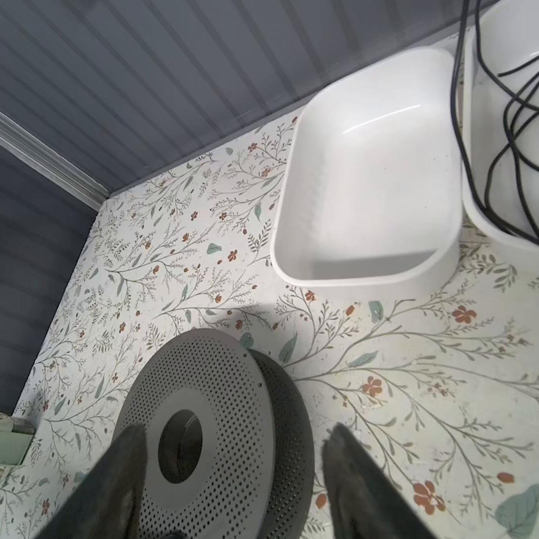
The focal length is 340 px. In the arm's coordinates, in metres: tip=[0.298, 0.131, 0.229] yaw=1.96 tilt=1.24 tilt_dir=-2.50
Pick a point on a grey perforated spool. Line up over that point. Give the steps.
Grey perforated spool: at (230, 375)
Where the gripper would land: (421, 501)
Error right in the picture ≈ -0.115 m
Error up in the picture ≈ 0.089 m
Picture right, in the arm's axes = (cos(yaw), sin(yaw)) = (cos(1.96), sin(1.96)) = (-0.379, 0.925)
Picture up, in the arm's axes = (-sin(yaw), cos(yaw)) = (-0.925, -0.379)
Move = error right · picture right + error up · picture up = -0.115 · (-0.379, 0.925) + 0.089 · (-0.925, -0.379) = (-0.039, -0.140) m
Target = tip + move = (0.298, 0.131) + (-0.039, -0.140) = (0.259, -0.009) m
Distance to move = √((-0.039)² + (-0.140)²) = 0.145 m
Lined up to begin with (within 0.02 m)? 0.145 ≥ 0.02, so no
